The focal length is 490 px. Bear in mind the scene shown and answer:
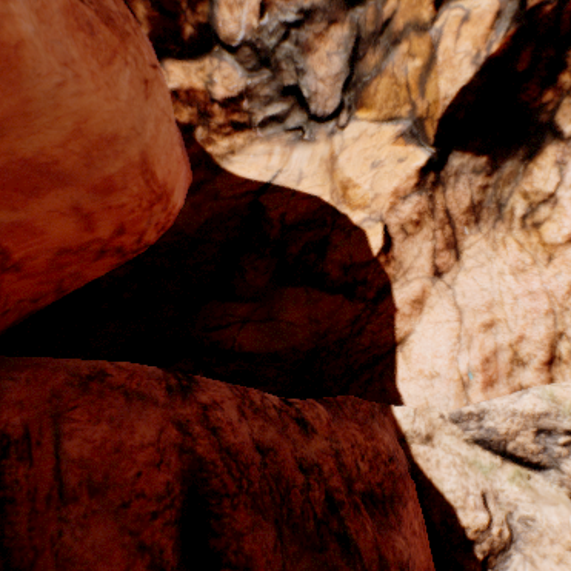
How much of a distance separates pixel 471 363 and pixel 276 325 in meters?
4.56

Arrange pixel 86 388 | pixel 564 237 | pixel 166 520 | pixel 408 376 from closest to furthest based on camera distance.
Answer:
pixel 166 520 < pixel 86 388 < pixel 408 376 < pixel 564 237

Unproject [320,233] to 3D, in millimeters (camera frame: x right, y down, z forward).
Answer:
(966, -1256, 12558)

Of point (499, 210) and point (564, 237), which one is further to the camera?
point (499, 210)

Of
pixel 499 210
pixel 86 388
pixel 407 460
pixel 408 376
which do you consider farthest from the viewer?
pixel 499 210

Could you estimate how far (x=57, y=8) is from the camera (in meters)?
4.65

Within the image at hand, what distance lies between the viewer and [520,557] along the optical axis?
8443 millimetres

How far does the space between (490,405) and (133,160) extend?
24.5 feet

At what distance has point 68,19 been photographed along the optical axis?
480cm

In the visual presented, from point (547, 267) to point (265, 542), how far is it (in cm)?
1025

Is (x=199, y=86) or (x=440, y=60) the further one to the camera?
(x=199, y=86)

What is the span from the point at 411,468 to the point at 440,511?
0.93m

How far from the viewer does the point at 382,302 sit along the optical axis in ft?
36.3

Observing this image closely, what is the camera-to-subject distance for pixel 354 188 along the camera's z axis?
12912 millimetres

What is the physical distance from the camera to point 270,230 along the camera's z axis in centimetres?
1294

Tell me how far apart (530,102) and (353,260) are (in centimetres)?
633

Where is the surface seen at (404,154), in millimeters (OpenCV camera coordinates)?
(3124, -3307, 12832)

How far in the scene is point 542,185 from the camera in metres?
13.0

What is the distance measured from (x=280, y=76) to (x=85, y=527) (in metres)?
13.7

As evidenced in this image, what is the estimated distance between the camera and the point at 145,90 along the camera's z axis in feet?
19.8

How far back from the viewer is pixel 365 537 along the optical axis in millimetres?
5815

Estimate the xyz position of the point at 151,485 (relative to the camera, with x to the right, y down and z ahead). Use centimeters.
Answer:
(-142, 219, 536)
